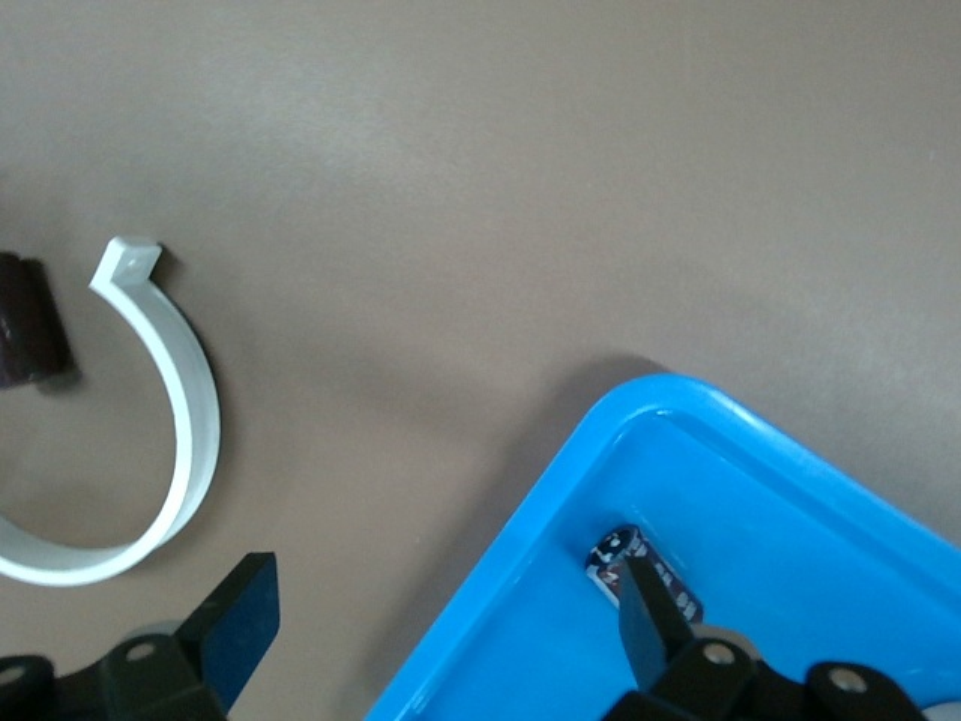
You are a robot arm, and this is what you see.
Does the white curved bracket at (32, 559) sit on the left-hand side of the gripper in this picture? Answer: yes
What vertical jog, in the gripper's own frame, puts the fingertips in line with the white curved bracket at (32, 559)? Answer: 4.6 cm down
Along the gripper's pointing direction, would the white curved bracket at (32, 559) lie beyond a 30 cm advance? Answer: no
